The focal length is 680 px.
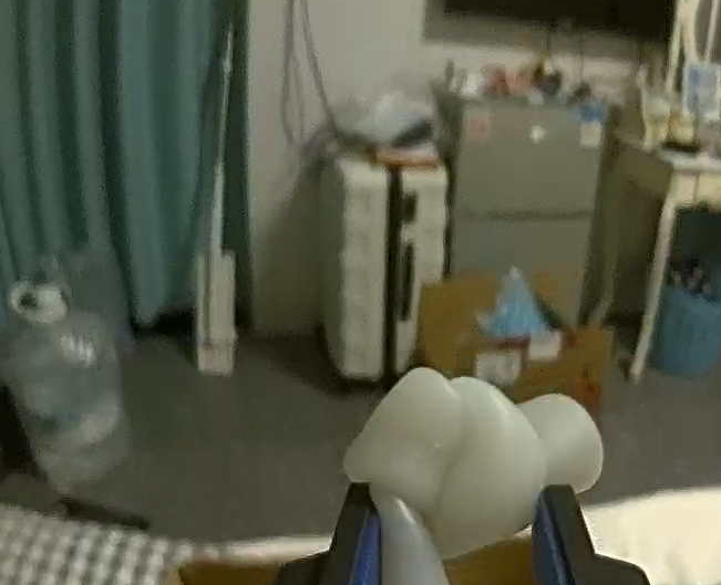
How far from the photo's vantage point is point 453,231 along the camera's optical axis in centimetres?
173.7

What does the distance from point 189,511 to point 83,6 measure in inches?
56.74

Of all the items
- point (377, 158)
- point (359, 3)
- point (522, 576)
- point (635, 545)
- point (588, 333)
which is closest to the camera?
point (522, 576)

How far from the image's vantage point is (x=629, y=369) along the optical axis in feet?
6.49

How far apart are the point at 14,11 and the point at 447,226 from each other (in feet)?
4.77

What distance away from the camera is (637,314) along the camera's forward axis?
6.898 ft

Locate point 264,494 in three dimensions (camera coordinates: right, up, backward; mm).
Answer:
(-230, -462, -1524)

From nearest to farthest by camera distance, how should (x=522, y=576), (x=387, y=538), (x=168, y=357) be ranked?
(x=387, y=538) < (x=522, y=576) < (x=168, y=357)

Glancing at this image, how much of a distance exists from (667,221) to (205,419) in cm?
137.2

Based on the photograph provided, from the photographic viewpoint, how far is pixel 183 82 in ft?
6.36

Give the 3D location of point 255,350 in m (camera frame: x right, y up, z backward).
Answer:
(-0.331, -0.176, -2.121)

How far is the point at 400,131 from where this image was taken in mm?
1671

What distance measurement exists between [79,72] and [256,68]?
0.54 metres

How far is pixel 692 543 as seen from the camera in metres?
0.53

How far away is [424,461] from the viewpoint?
0.11 m

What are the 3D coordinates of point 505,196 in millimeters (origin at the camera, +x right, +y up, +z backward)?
(369, 250, -1723)

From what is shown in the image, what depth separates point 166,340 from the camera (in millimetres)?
2164

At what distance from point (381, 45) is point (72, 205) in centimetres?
106.2

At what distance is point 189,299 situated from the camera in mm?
2173

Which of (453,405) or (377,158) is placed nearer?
(453,405)

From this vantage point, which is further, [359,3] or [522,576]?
[359,3]

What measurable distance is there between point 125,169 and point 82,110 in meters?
0.23

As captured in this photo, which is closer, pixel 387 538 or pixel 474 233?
pixel 387 538
